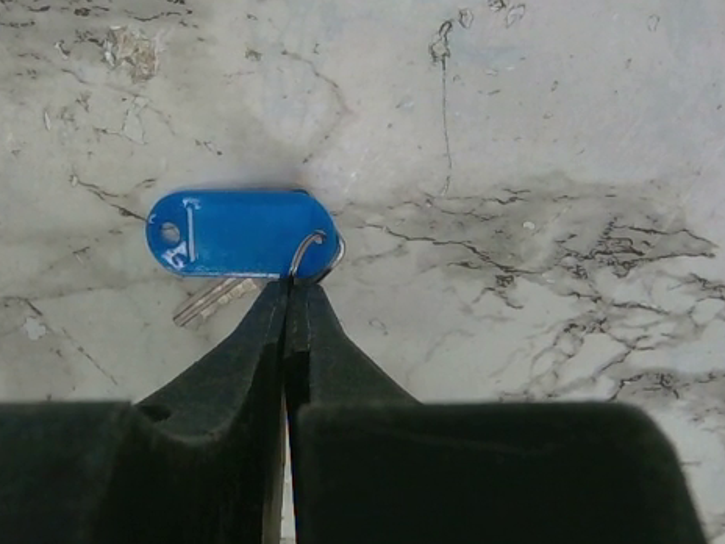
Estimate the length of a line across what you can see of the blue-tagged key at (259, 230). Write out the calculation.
Real span ≈ 4.5 cm
Edge pixels: (160, 264), (325, 209)
Span in pixels = √((325 - 160)² + (264 - 209)²) = 174 px
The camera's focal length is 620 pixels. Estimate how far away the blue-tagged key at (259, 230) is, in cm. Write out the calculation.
Distance from the camera = focal length · real span / span in pixels = 620 · 4.5 / 174 = 16.0 cm
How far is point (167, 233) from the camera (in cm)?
15.7
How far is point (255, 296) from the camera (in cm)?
17.2
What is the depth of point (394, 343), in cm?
18.4
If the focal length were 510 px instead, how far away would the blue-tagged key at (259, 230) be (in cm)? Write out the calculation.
Distance from the camera = focal length · real span / span in pixels = 510 · 4.5 / 174 = 13.2 cm
